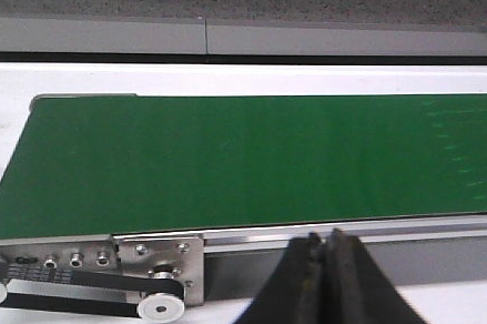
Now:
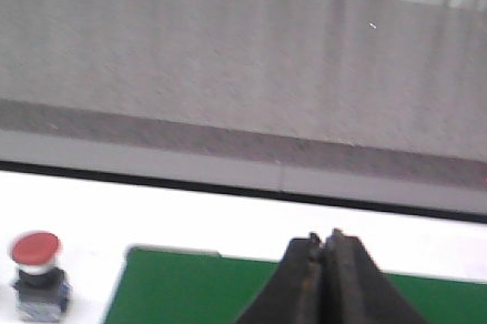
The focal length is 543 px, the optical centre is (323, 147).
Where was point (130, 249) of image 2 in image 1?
[34, 99]
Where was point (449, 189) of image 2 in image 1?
[384, 32]
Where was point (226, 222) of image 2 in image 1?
[153, 87]
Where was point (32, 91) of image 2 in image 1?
out of view
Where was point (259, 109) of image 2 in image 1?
out of view
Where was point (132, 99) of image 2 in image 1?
out of view
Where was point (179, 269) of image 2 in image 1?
[93, 112]
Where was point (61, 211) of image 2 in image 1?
out of view
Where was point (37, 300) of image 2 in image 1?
out of view
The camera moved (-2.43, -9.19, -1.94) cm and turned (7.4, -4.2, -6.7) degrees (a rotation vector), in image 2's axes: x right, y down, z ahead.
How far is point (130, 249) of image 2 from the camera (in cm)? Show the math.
Match in image 1: (34, 99)
Lens distortion: small
Without the rotation = (34, 99) rotated by (-7.4, 4.2, 6.7) degrees = (88, 140)
Parallax in y = 140 − 249 = -109 px
Pixels from centre = 140 − 147 = -7 px
Depth = (focal length × move down − pixels from centre × move ahead) ÷ parallax = (543 × (-9.19) − (-7) × (-1.94)) ÷ (-109) = (-4990.17 − 13.58) ÷ (-109) = -5003.75 ÷ (-109) = 45.9 cm
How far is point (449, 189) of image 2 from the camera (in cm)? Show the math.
Match in image 1: (384, 32)
Lens distortion: small
Without the rotation = (384, 32) rotated by (-7.4, 4.2, 6.7) degrees = (432, 113)
Parallax in y = 113 − 189 = -76 px
Pixels from centre = 113 − 147 = -34 px
Depth = (focal length × move down − pixels from centre × move ahead) ÷ parallax = (543 × (-9.19) − (-34) × (-1.94)) ÷ (-76) = (-4990.17 − 65.96) ÷ (-76) = -5056.13 ÷ (-76) = 66.5 cm
